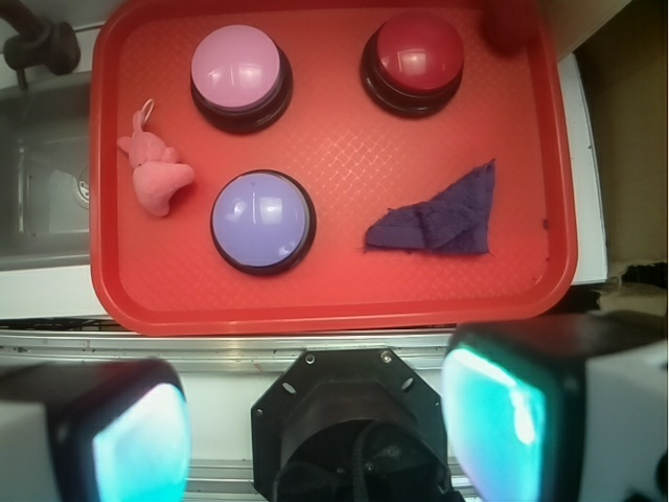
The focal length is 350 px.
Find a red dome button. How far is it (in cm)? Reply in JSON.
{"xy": [413, 54], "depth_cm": 26.7}
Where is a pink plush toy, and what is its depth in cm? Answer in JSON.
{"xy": [155, 173], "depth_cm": 25.9}
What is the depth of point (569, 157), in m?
0.287
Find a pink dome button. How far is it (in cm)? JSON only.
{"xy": [237, 70], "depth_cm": 26.4}
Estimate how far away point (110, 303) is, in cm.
27.7
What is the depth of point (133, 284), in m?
0.288
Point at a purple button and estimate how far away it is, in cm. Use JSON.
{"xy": [263, 218], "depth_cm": 26.0}
